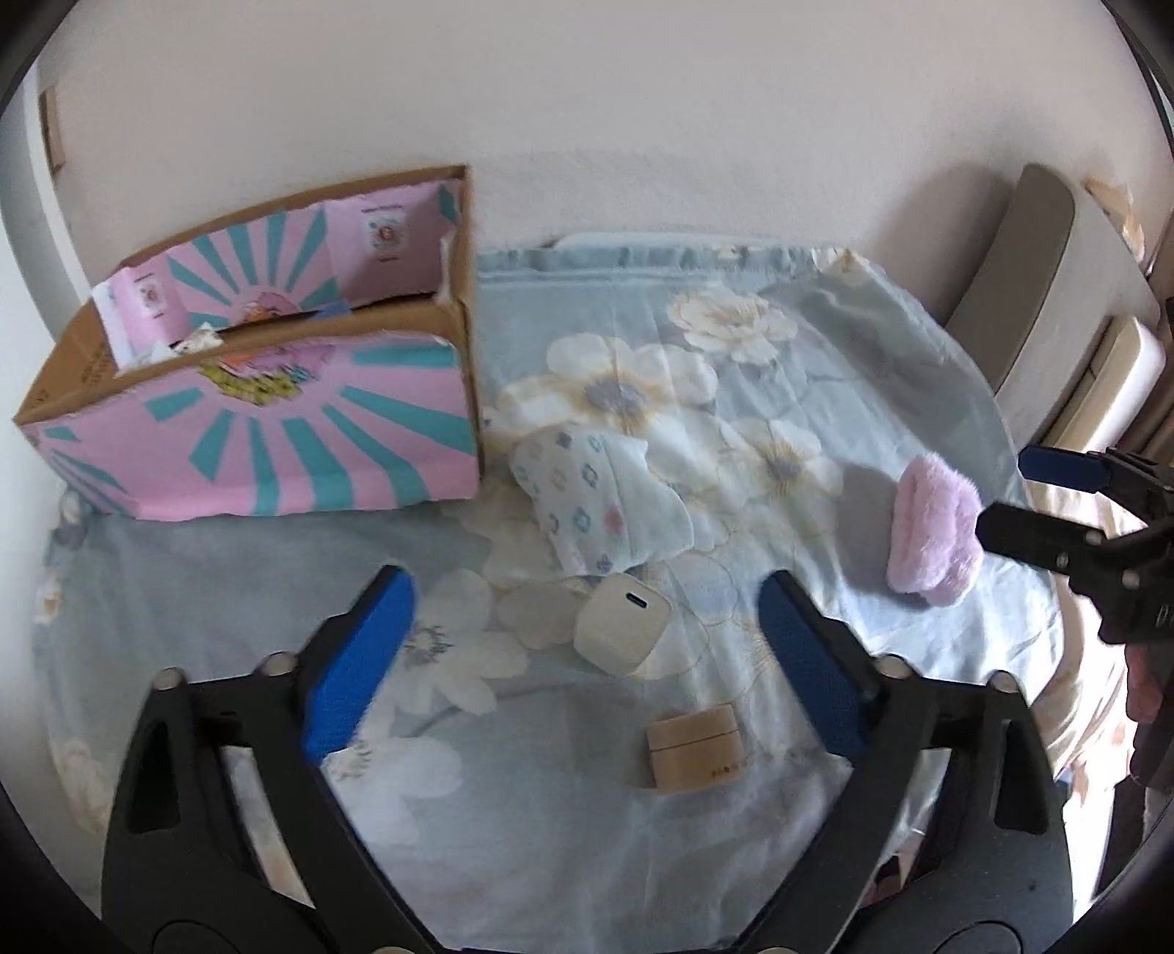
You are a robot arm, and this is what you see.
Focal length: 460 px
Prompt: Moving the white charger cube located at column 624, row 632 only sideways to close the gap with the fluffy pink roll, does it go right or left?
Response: right

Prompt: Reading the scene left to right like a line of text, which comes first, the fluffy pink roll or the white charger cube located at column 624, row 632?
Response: the white charger cube

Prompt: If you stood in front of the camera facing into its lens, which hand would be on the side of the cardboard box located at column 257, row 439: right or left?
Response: right

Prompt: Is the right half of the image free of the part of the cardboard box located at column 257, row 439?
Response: yes

